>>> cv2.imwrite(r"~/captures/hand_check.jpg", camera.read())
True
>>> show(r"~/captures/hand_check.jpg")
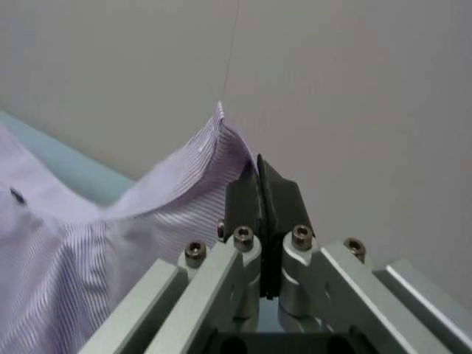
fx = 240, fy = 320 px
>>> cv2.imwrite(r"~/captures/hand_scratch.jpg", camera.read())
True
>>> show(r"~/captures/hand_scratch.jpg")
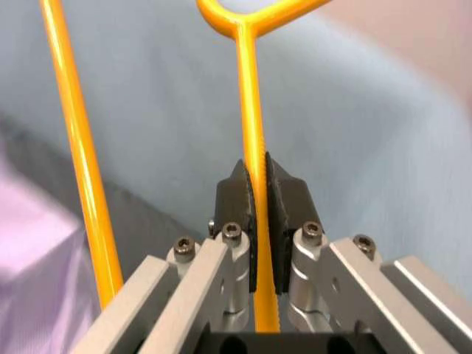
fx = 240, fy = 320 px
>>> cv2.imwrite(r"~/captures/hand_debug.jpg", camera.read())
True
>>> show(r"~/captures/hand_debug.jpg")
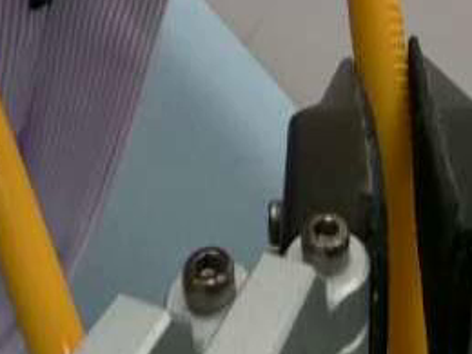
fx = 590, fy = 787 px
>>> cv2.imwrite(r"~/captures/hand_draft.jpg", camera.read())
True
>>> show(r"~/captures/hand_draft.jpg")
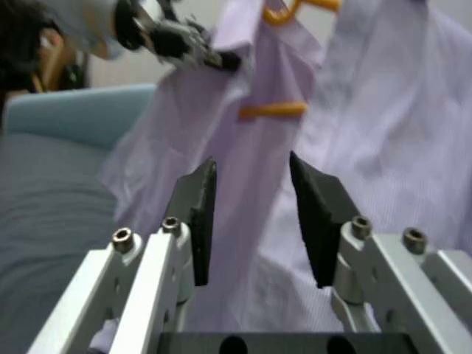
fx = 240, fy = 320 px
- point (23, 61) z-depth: 107 cm.
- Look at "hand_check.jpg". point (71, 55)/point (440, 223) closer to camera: Point (440, 223).
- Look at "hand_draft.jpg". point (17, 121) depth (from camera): 103 cm.
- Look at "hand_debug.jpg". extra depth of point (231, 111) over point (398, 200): 44 cm.
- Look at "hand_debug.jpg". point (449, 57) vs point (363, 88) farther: Point (449, 57).
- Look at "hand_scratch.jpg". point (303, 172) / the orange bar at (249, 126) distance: 31 cm.
